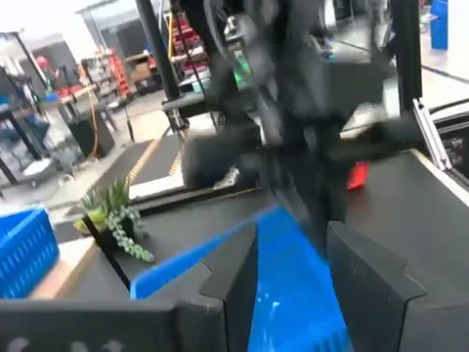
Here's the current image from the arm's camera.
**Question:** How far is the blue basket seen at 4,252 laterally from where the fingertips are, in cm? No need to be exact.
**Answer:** left: 25

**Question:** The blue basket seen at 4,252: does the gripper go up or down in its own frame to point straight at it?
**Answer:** down

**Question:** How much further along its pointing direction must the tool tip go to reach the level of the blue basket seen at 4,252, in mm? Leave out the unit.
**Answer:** 155

